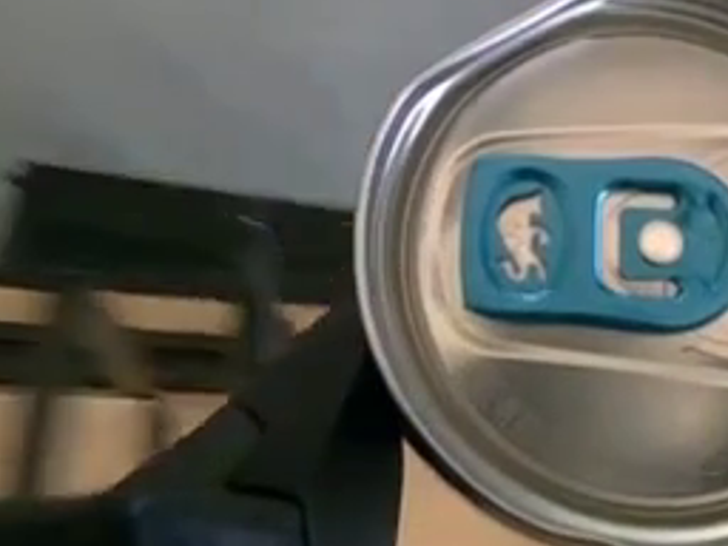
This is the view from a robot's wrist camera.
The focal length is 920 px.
**Tell me the distance from the viewpoint to pixel 24,66. A rough figure will do.**
Around 132 centimeters

**What distance is pixel 123,9 from the camera at? A rough figure will do.**
Around 137 centimeters

**Please give distance of pixel 274,157 from pixel 590,223. A rough figure will do.**
Around 126 centimeters

**Give an estimate of the distance between pixel 24,66 and pixel 584,445. A rough figure will do.**
Around 136 centimeters

**how far away is pixel 652,83 from pixel 123,9
A rough figure will do.**
Around 138 centimeters

**If I'm looking through this camera, how far away is pixel 274,157? A rough figure will do.**
Around 133 centimeters

**If I'm looking through this camera, how far away is pixel 590,223? A rough figure will do.**
Around 8 centimeters

**Pixel 584,445: more than 14 centimeters from the lens or not? (yes/no)**
No

